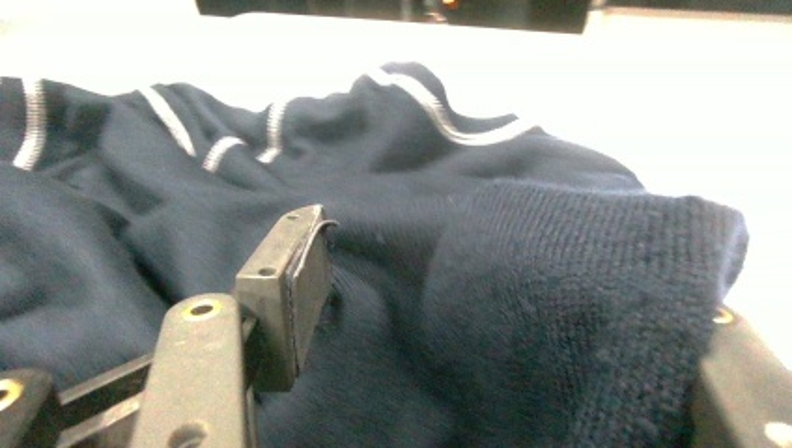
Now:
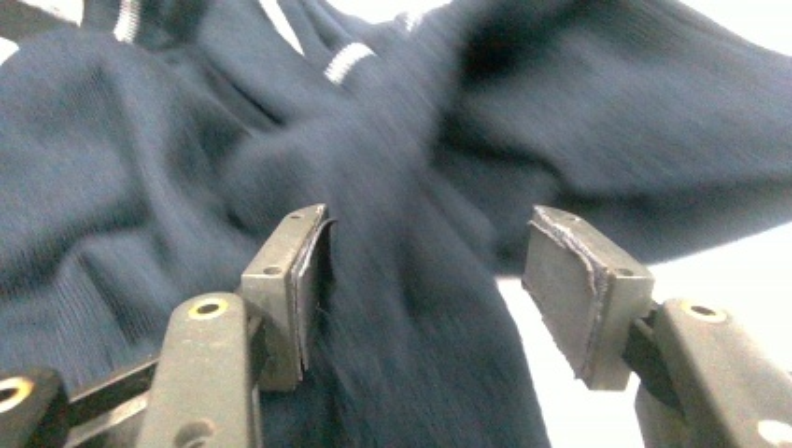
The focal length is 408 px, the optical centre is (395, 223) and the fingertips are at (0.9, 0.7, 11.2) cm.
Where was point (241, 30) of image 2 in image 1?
[135, 134]
